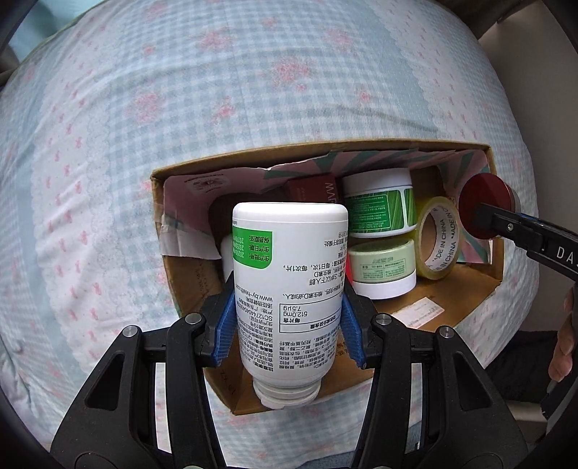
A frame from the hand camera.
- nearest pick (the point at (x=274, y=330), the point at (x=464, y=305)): point at (x=274, y=330)
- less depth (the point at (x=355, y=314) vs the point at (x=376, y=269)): point at (x=355, y=314)
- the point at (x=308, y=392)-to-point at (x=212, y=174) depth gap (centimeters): 3.3
